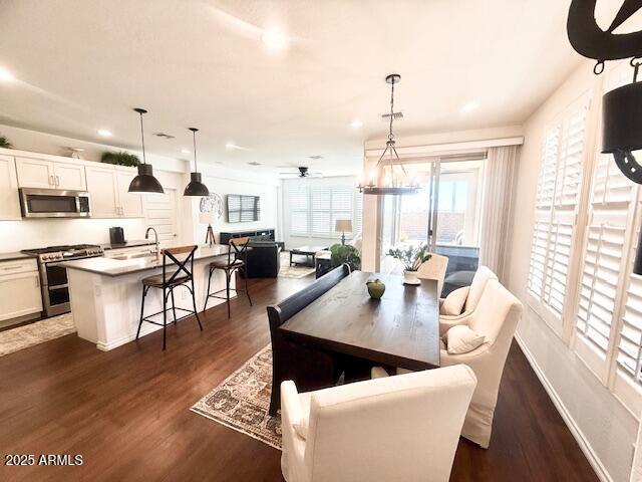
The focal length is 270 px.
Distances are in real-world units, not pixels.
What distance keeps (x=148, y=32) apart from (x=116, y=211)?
4057mm

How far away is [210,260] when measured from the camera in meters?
4.21

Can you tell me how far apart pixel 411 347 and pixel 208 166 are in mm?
6777

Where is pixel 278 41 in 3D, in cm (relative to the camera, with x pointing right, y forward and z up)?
(-30, 191, 140)

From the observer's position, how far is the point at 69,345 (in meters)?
3.06

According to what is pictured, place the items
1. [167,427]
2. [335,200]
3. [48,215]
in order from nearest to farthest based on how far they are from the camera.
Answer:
[167,427] < [48,215] < [335,200]

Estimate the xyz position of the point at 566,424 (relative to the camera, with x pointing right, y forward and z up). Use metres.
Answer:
(1.81, 1.99, -1.35)

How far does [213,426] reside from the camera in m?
1.96

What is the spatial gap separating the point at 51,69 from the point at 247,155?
3.59m

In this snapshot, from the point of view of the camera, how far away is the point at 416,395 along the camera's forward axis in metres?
0.91

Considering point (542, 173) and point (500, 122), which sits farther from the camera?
point (500, 122)

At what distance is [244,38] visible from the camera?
188cm

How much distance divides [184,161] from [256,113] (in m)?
3.89

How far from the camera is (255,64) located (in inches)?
87.5

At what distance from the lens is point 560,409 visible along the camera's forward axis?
211cm

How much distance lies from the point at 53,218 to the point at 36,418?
3.41m

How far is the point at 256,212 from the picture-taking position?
338 inches

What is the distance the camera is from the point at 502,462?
1700 mm

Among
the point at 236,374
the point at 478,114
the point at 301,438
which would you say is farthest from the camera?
the point at 478,114

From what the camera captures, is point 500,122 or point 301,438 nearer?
point 301,438

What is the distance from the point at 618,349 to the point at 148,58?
3657mm

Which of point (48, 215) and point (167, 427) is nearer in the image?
point (167, 427)

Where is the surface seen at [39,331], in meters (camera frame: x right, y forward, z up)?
(-3.52, 3.39, -1.14)
